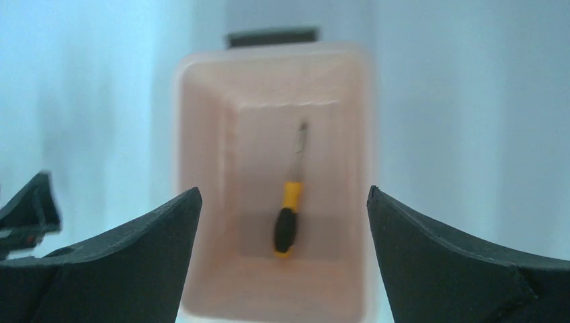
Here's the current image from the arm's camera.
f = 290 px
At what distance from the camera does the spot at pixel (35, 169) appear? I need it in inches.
~19.1 in
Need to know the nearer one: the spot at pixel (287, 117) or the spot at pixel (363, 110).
the spot at pixel (363, 110)
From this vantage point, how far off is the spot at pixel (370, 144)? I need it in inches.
~12.3 in
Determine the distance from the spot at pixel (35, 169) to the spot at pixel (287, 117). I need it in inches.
~17.2 in
